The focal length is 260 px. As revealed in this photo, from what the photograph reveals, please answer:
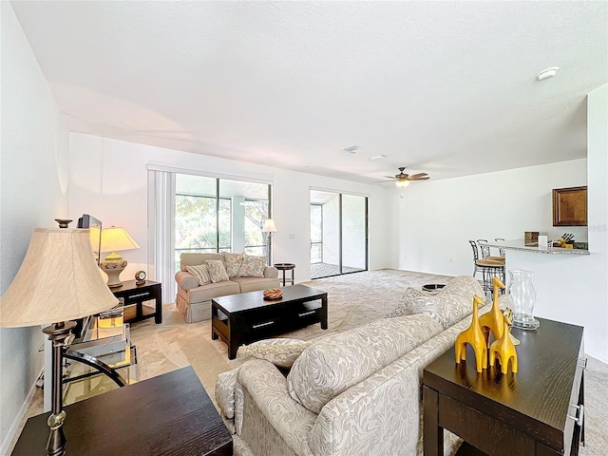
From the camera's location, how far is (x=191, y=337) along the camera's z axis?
10.3 ft

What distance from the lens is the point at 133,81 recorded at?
237 centimetres

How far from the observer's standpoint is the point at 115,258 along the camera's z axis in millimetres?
3467

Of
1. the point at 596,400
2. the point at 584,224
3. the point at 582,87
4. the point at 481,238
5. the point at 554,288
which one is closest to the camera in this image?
the point at 596,400

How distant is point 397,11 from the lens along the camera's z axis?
1594mm

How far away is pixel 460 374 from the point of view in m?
1.02

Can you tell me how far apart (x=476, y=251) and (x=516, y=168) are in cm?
219

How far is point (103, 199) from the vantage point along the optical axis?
13.1 feet

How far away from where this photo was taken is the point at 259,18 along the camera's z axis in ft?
5.43

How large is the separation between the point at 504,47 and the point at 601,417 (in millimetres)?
2714

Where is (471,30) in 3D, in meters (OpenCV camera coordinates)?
(1.12, -1.32, 1.75)

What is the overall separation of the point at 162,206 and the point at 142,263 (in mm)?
982

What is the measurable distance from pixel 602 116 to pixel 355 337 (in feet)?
11.6

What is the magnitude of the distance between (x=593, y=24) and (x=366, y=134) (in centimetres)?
221

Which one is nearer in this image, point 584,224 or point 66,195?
point 66,195

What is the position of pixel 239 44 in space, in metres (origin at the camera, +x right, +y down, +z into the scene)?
(-0.46, -1.32, 1.89)

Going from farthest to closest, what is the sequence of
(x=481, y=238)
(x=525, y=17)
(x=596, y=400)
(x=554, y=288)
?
1. (x=481, y=238)
2. (x=554, y=288)
3. (x=596, y=400)
4. (x=525, y=17)

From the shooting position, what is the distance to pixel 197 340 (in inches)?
120

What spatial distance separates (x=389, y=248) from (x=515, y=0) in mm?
7394

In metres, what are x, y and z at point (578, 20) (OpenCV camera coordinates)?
(1.76, -1.34, 1.69)

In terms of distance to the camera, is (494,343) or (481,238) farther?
(481,238)

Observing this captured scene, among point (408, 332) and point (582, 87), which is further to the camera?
point (582, 87)

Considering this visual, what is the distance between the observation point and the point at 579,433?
146 centimetres
